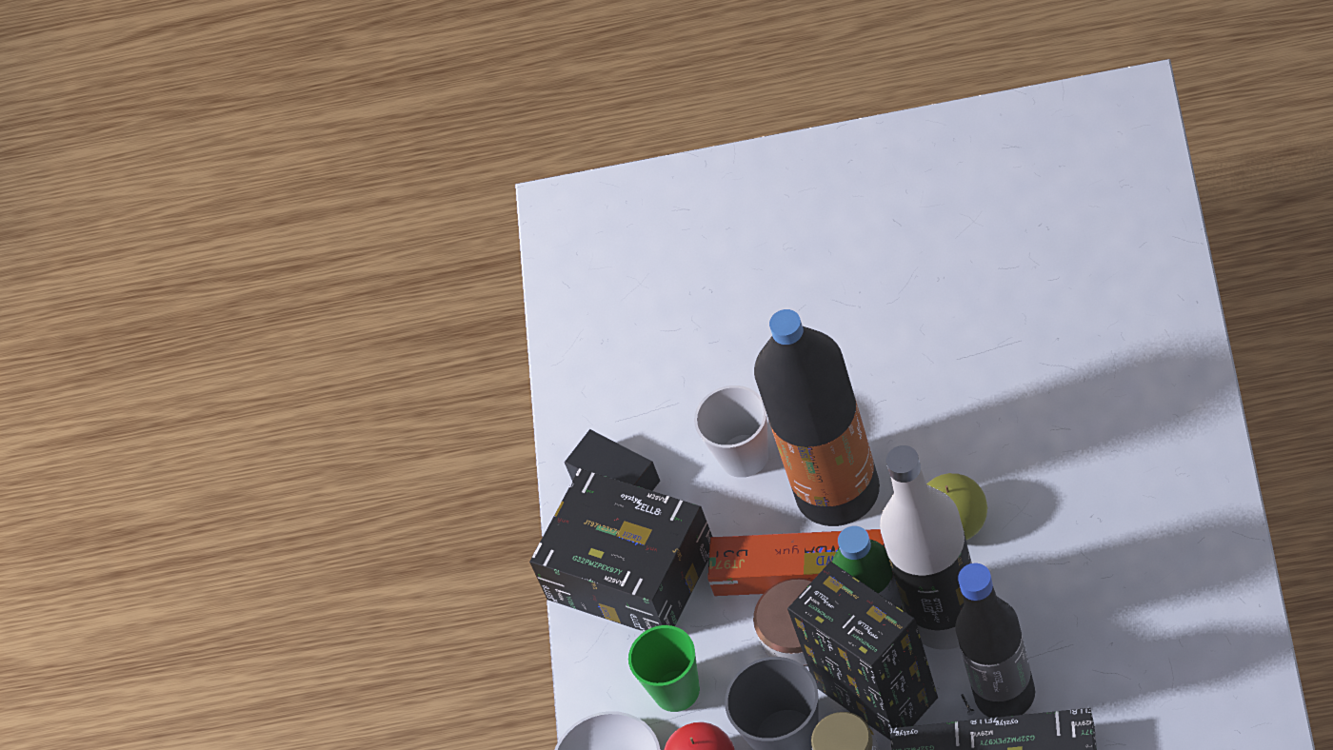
the cup at pixel x=734, y=429 depth estimate - 368 centimeters
the cup at pixel x=734, y=429 to the box at pixel x=622, y=552 dist - 21 centimeters
camera range to the surface at x=539, y=602 - 442 centimeters
